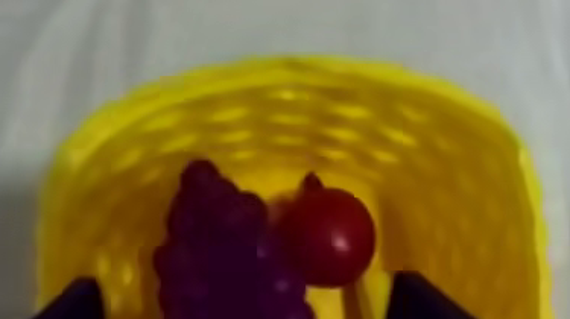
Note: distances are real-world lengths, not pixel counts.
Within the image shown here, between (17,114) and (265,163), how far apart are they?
0.172m

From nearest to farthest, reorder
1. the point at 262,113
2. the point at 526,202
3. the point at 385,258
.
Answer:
the point at 526,202 → the point at 262,113 → the point at 385,258

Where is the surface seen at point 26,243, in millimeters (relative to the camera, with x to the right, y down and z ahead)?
(-157, 53, 333)

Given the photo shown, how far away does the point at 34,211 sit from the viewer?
0.338 metres

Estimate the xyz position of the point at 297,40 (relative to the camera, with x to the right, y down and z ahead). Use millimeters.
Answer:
(8, -74, 360)

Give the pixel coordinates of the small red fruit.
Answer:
(330, 236)

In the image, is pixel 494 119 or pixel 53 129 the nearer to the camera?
pixel 494 119

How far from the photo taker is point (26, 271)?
0.329 m

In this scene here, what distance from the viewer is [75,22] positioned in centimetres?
37.1

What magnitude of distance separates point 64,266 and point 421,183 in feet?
0.570

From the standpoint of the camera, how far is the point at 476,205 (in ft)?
0.845

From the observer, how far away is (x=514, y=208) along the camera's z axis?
23.2 cm

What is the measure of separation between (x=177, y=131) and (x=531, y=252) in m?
0.159

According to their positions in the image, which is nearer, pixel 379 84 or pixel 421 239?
pixel 379 84

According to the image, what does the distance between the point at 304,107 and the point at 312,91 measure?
12 millimetres

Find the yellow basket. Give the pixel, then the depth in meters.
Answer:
(453, 161), 0.266 meters

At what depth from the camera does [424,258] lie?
30.1 centimetres

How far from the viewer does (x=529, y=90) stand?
35.2 cm

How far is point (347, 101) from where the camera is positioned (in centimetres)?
26.7
